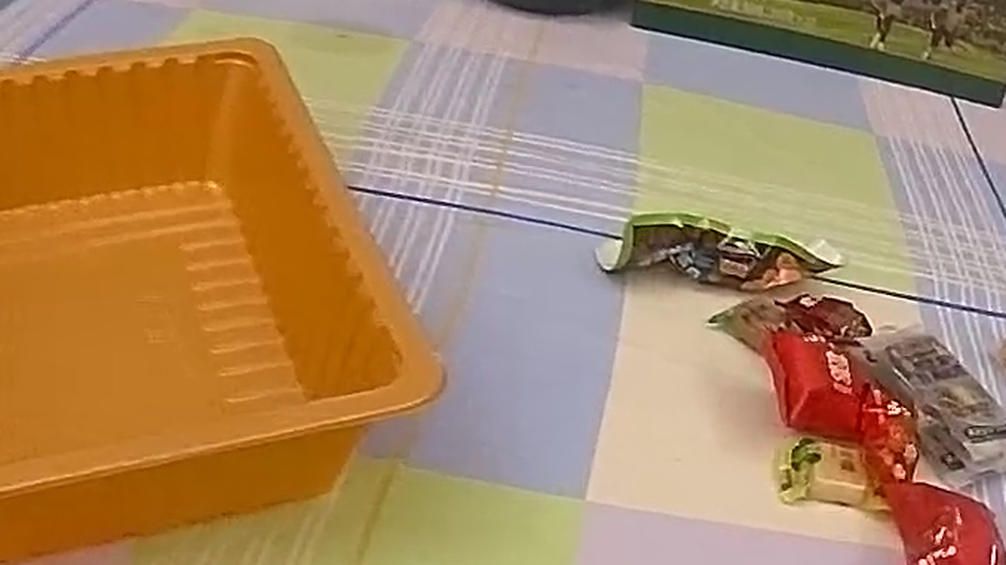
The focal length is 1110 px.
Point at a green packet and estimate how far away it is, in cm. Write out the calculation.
Location: (690, 245)
Edge pixels: (619, 239), (836, 266)
Size in the image = √((836 − 619)² + (266 − 239)²) = 219 px
True size ≈ 10.4 cm
Distance = focal length × true size / size in the image = 1110 × 10.4 / 219 = 52.7 cm
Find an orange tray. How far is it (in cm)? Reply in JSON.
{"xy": [104, 298], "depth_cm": 44.2}
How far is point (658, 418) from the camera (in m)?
0.450
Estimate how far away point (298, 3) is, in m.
0.690
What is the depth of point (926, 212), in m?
0.616
